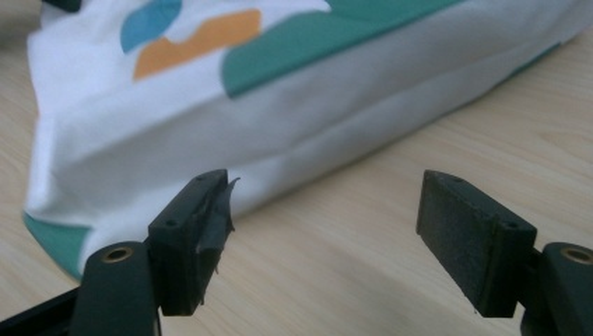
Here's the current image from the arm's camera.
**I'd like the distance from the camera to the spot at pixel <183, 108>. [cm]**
Around 15.4 cm.

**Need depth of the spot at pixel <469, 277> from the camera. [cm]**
Around 7.5 cm.

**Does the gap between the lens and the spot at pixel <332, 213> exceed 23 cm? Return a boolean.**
False

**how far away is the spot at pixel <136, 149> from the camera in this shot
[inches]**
Around 6.3 in.

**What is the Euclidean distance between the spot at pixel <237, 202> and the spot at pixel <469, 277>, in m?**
Around 0.115 m.

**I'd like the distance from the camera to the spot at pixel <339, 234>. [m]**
Around 0.153 m.

